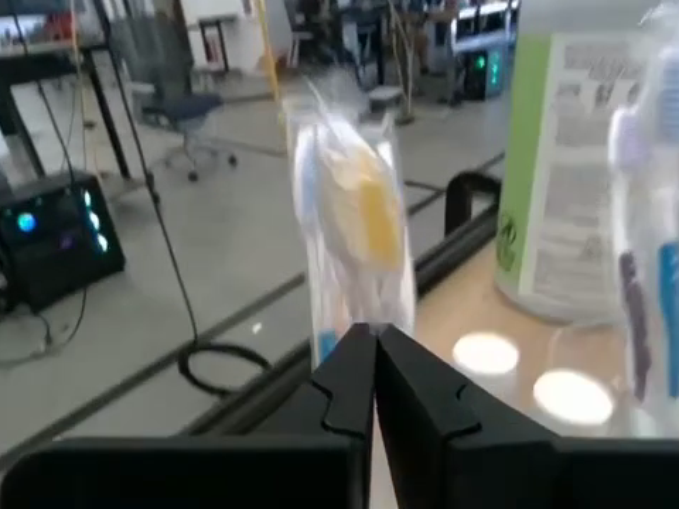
1. How far is the wrapped orange-handled toothbrush seen at [350, 212] from me, looking through this camera? Round it.
13 cm.
2. Can you measure the spot at pixel [374, 34] to the wrapped orange-handled toothbrush seen at [350, 212]? Round it.
Best guess: 480 cm.
3. Has the spot at pixel [634, 267] got more than 40 cm of space between it and the camera?
No
